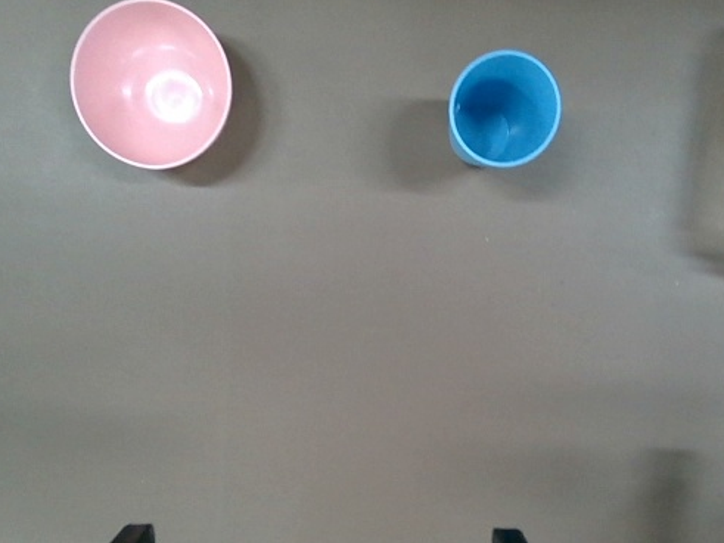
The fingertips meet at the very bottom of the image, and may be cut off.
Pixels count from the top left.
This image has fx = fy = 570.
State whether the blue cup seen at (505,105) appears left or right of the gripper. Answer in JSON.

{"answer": "right"}

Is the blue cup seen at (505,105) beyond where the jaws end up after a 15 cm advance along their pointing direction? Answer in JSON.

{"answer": true}

